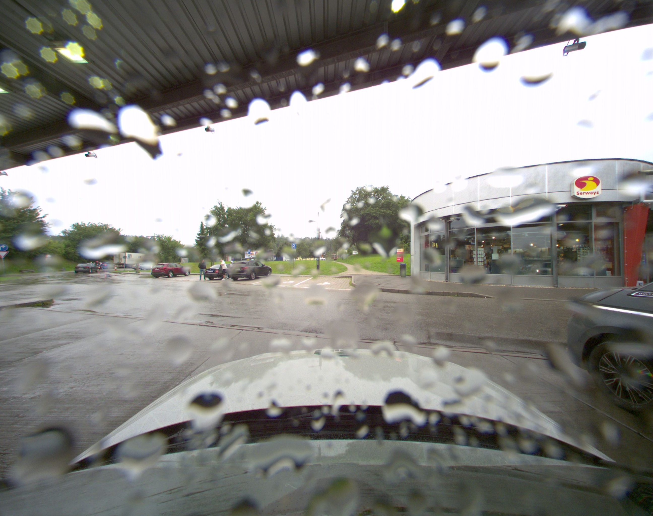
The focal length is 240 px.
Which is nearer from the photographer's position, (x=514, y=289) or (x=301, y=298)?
(x=301, y=298)

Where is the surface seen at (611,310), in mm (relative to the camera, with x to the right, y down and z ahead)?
(2933, 557, 2553)

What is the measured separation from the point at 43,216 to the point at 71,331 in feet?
187

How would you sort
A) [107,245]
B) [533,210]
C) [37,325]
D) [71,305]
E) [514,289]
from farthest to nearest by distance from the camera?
[107,245], [533,210], [514,289], [71,305], [37,325]

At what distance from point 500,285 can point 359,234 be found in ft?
138

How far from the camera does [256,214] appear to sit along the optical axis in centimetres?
5243

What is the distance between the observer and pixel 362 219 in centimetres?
4761

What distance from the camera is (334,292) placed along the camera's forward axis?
11269 millimetres

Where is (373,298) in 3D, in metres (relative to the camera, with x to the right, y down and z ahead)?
(1.62, 1.56, 9.30)

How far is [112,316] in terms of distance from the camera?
676cm

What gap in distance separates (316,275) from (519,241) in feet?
52.7

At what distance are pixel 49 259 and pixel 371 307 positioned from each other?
197ft

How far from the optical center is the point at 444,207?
13670 mm

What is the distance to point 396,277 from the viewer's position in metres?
17.3

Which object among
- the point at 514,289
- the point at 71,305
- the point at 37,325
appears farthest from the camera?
the point at 514,289

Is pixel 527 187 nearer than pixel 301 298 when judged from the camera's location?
No

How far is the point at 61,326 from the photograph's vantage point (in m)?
5.68

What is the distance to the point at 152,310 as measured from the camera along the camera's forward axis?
776 centimetres

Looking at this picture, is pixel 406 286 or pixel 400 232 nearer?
pixel 406 286

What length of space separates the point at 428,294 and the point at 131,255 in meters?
81.2

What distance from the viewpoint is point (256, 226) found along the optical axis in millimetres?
53167

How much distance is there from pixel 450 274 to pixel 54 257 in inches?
2826

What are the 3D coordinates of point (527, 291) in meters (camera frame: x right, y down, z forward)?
(7.99, 1.40, 9.94)
